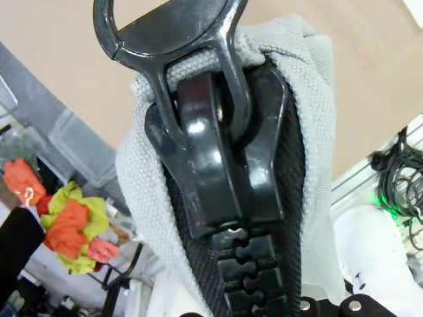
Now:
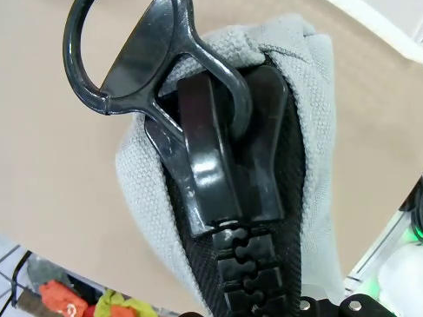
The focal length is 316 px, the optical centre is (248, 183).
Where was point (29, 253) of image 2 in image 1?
[8, 127]
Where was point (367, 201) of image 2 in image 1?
[352, 130]
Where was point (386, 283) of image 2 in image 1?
[339, 233]
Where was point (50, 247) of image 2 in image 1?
[61, 80]
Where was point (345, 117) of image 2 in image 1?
[356, 50]
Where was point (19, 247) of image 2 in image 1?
[0, 119]
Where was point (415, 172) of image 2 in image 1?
[399, 122]
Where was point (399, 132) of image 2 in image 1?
[395, 81]
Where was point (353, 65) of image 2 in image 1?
[376, 13]
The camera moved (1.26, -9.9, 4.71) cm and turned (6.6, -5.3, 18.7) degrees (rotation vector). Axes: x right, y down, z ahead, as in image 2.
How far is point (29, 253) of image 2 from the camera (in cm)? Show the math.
In image 1: (8, 127)
Lens distortion: too large to triangulate
Estimated depth ≈ 132.2 cm
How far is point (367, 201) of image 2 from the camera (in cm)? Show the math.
In image 1: (352, 130)
Lens distortion: too large to triangulate
Estimated depth ≈ 37.2 cm
